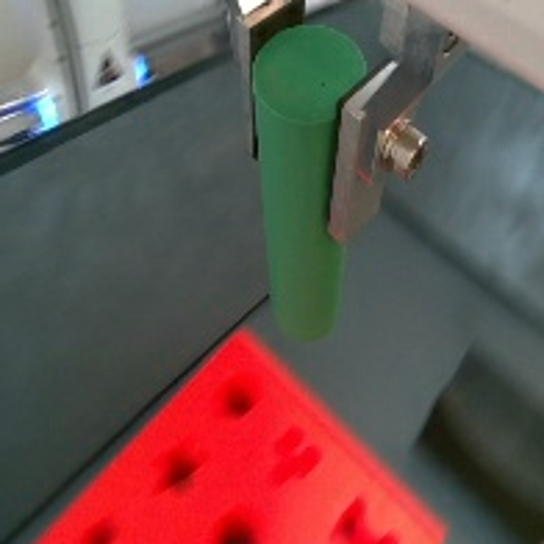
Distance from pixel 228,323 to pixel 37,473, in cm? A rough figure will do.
About 21 centimetres.
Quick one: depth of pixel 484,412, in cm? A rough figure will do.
46 centimetres, roughly.
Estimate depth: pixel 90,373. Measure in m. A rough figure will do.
Depth: 0.41 metres.
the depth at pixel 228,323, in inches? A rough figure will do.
It's 20 inches away.
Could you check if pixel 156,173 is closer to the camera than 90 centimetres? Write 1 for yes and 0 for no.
1
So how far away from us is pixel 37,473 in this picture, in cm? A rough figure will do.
About 38 centimetres from the camera.
